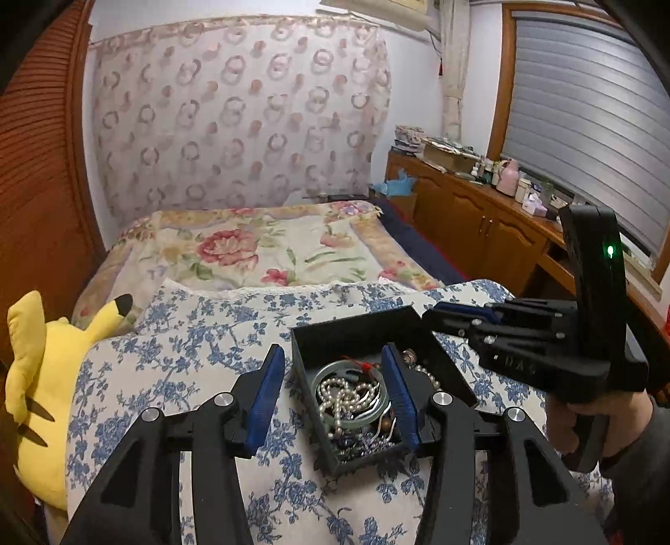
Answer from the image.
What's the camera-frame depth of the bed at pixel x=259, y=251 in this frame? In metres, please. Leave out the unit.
0.953
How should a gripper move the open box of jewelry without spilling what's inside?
Keep it level and move slowly
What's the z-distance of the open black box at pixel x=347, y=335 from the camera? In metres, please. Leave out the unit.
0.251
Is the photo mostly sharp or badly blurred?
Mostly sharp
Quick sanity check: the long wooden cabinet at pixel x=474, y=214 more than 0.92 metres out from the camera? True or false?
true
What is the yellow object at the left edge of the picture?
A Pikachu plush toy
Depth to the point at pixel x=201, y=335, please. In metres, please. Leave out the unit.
0.272
